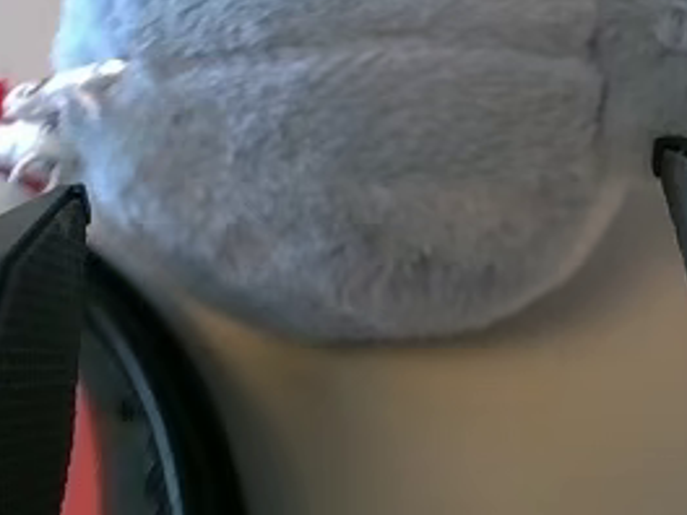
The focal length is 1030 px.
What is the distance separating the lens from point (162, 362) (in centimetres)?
17.4

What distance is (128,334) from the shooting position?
17.3 cm

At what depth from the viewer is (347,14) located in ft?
0.430

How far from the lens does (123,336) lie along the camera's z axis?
17.3cm

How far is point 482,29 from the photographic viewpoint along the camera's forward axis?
13.0 centimetres
